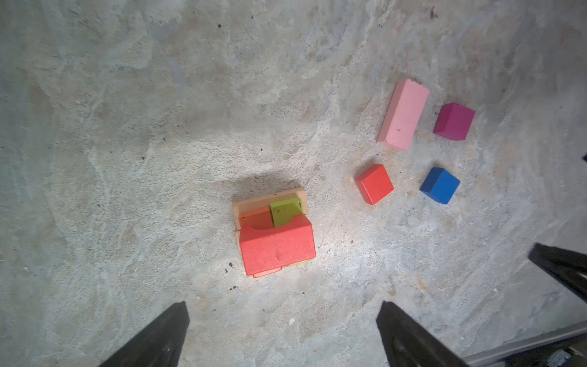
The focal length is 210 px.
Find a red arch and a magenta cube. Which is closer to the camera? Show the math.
Red arch: pixel (276, 248), depth: about 16.7 cm
Magenta cube: pixel (454, 121), depth: about 22.2 cm
Comparison: 16.7 < 22.2
Closer: red arch
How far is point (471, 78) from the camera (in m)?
0.232
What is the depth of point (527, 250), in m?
0.296
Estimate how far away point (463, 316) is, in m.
0.300
